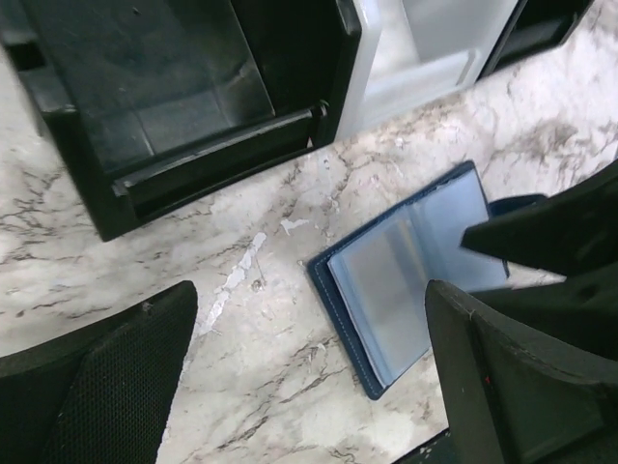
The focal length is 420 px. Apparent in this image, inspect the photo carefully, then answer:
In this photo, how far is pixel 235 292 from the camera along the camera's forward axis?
227 millimetres

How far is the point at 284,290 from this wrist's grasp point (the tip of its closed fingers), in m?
0.094

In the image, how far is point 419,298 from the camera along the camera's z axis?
27.9 cm

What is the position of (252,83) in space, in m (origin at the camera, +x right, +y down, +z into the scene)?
(-0.030, -0.080, 0.229)

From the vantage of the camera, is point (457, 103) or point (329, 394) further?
point (457, 103)

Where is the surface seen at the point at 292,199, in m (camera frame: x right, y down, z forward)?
(-0.009, -0.019, 0.243)

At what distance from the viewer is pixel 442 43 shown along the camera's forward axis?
0.266m

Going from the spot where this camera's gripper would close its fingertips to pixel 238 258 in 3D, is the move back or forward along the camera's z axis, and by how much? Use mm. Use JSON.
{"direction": "forward", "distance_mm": 79}

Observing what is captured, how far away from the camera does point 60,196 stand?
18.8 centimetres

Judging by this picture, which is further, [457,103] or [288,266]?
[457,103]

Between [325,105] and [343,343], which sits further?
[343,343]

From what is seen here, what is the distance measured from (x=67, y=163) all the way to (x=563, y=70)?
0.419 meters

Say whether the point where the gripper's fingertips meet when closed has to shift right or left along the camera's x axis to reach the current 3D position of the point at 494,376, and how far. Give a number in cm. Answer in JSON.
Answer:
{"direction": "right", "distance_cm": 3.9}

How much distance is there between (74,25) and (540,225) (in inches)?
9.97

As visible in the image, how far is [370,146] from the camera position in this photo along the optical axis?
0.270 m

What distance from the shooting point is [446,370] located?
0.400 feet

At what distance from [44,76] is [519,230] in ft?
0.767

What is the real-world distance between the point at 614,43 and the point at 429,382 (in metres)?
0.411

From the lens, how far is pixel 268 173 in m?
0.236

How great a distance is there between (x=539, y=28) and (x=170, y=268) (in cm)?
29.5

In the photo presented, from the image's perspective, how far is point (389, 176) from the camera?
0.278 metres

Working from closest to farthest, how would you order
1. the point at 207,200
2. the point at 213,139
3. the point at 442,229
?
the point at 213,139 → the point at 207,200 → the point at 442,229

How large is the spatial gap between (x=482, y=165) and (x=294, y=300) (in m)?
0.189

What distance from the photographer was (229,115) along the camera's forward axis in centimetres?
22.3

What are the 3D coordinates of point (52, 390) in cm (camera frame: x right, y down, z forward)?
(-4.4, 2.7, 7.3)

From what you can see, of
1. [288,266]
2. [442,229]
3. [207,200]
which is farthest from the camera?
[442,229]

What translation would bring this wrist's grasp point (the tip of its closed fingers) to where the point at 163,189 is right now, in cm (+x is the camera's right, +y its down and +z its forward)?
(-5.9, -3.7, 2.3)
